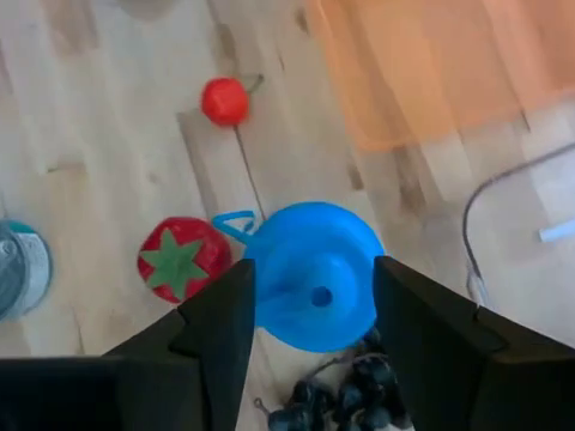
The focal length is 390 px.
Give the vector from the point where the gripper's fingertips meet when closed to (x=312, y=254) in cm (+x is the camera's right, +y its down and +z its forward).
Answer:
(-0.1, -0.4, 3.1)

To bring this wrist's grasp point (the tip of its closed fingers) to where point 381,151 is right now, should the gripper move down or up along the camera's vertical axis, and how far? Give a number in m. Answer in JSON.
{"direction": "up", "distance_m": 0.071}

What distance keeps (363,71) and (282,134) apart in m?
0.09

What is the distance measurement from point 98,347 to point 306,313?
0.858ft

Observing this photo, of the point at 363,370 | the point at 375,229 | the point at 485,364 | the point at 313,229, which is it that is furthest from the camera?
the point at 375,229

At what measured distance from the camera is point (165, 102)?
33.2 cm

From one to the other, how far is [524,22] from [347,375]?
0.33 meters

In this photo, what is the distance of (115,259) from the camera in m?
0.33

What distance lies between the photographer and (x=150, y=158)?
33.0 centimetres

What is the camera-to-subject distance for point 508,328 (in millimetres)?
68

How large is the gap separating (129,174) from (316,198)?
16.0cm

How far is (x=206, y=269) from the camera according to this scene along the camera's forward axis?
26.6 cm

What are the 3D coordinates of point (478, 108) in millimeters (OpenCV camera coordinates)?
(158, -89, 321)

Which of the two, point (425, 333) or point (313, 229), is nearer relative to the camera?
point (425, 333)

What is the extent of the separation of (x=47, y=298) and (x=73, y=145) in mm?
132

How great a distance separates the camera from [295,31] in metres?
0.33

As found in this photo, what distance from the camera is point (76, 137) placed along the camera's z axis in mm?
333

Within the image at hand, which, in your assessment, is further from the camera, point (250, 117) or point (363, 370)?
point (250, 117)

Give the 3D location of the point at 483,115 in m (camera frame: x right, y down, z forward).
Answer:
(0.162, -0.083, 0.321)

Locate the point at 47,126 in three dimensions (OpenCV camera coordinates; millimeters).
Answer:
(-209, -78, 335)

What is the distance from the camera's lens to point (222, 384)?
0.07 meters

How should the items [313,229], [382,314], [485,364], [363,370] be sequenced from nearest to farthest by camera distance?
[485,364]
[382,314]
[313,229]
[363,370]

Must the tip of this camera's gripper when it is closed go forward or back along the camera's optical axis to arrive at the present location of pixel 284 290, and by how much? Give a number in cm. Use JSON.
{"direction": "forward", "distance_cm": 2.7}

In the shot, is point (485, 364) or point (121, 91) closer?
point (485, 364)

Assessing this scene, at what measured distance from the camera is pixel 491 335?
65mm

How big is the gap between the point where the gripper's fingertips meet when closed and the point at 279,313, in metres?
0.04

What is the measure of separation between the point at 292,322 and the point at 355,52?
26.6 cm
